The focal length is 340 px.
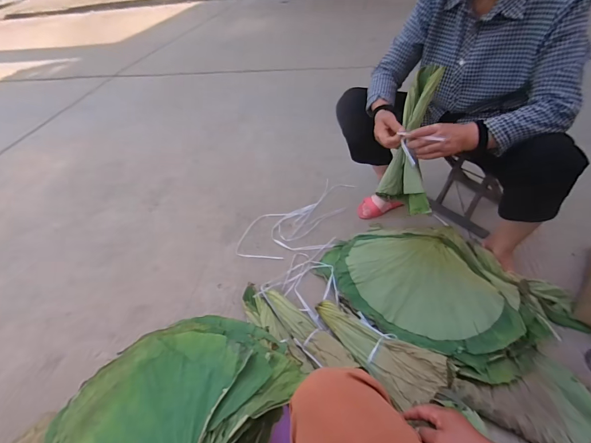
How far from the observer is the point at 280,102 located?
2.564 meters

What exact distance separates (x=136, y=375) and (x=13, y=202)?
1547mm

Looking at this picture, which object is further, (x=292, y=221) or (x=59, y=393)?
(x=292, y=221)

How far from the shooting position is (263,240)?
1.406 metres

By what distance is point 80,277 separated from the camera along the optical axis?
1386mm

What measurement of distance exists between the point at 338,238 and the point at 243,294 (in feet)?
1.393

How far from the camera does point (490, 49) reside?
87.2cm

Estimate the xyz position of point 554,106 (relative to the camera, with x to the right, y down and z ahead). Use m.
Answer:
(0.617, -0.273, 0.787)

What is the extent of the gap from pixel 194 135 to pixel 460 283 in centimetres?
198.3

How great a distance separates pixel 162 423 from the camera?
665 mm

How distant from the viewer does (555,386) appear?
90.0 cm

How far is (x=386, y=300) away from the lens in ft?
3.546

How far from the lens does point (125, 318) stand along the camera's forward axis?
3.933 ft

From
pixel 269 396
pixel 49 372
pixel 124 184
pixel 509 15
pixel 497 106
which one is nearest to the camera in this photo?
pixel 269 396

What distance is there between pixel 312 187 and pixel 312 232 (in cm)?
43.5

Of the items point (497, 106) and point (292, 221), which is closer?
point (497, 106)

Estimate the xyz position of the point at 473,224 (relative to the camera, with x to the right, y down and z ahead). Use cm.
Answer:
(75.1, 1.0, 141.1)

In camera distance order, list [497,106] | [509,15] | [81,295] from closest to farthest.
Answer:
[509,15], [497,106], [81,295]

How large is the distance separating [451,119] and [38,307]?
1.627m

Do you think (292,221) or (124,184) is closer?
(292,221)

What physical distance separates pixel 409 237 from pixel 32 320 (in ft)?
4.622

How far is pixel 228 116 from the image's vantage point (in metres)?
2.620

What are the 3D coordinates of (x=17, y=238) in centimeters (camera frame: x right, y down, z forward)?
(-128.6, 8.0, 157.9)
